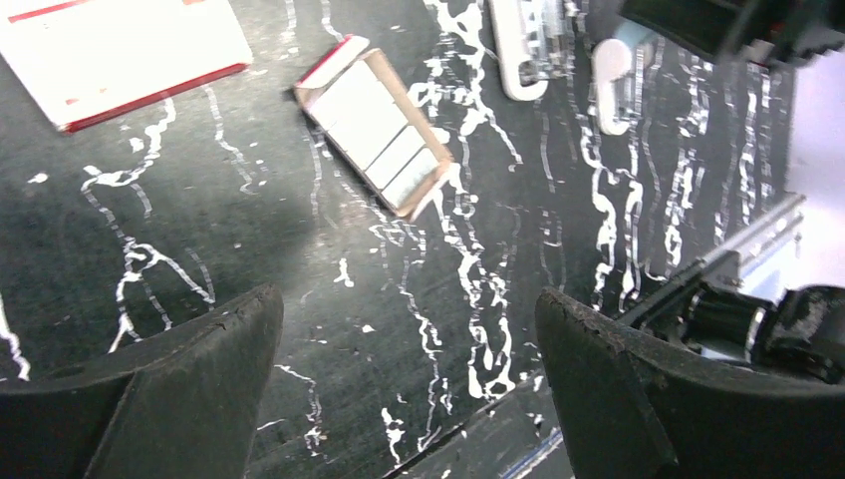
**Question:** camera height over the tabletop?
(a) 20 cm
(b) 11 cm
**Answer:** (a)

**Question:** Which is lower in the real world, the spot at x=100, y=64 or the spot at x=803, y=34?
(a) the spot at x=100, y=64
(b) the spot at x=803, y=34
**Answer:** (a)

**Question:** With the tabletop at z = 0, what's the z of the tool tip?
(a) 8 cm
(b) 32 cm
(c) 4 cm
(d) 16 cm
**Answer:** (a)

